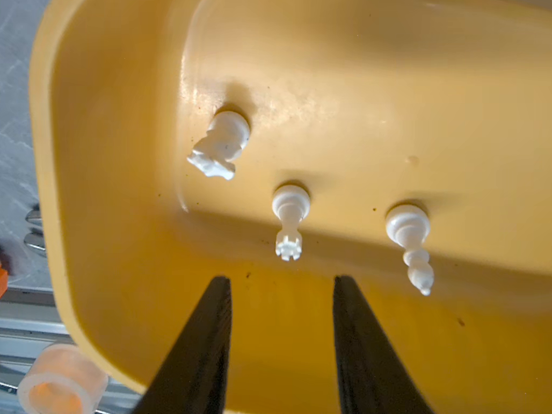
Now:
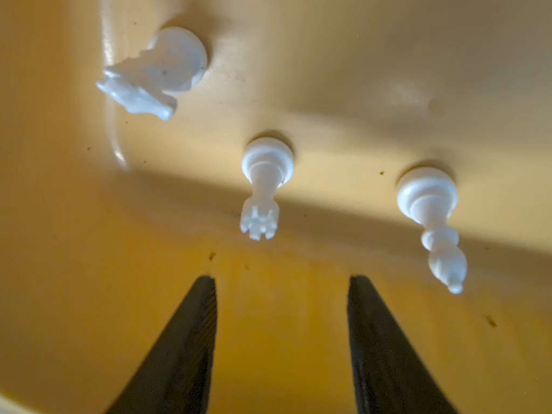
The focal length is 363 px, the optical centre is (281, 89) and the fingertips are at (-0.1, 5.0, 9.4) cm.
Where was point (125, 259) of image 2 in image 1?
[186, 277]
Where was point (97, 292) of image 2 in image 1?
[171, 301]
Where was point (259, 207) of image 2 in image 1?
[289, 236]
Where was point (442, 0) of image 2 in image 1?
[411, 94]
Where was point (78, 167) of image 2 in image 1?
[152, 207]
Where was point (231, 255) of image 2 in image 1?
[262, 274]
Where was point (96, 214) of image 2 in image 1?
[165, 244]
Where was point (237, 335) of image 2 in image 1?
[270, 332]
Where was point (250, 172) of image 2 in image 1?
[279, 211]
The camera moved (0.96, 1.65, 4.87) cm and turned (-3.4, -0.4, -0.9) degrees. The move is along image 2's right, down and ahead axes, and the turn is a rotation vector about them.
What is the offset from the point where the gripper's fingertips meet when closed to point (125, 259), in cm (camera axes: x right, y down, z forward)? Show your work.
Same point in image 1: (186, 277)
Lens distortion: small
Corrected for the turn = (186, 277) rotated by (3.4, 0.4, 0.9) degrees = (189, 249)
Shift in x = 189 - 125 = 64 px
Pixels from centre = 189 - 281 = -92 px
Depth = (focal length * move right - pixels from centre * move ahead) / shift = (363 * 0.96 - (-92) * 4.87) / 64 = (348.48 - (-448.04)) / 64 = 796.52 / 64 = 12.4 cm
Right of the camera: about -5.4 cm
Down from the camera: about 5.5 cm
Offset = (right, down, depth) - fingertips = (-5.4, 5.5, 12.4) - (-0.1, 5.0, 9.4) = (-5.3, 0.5, 3.0) cm
Is that point where the fingertips would close? no
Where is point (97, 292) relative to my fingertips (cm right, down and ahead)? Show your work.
Same point in image 1: (171, 301)
Lens distortion: small
Corrected for the turn = (171, 301) rotated by (3.4, 0.4, 0.9) degrees = (174, 271)
Shift in x = 174 - 97 = 77 px
Pixels from centre = 174 - 281 = -107 px
Depth = (focal length * move right - pixels from centre * move ahead) / shift = (363 * 0.96 - (-107) * 4.87) / 77 = (348.48 - (-521.09)) / 77 = 869.57 / 77 = 11.3 cm
Right of the camera: about -5.7 cm
Down from the camera: about 6.0 cm
Offset = (right, down, depth) - fingertips = (-5.7, 6.0, 11.3) - (-0.1, 5.0, 9.4) = (-5.6, 1.0, 1.9) cm
Is that point where the fingertips would close? no
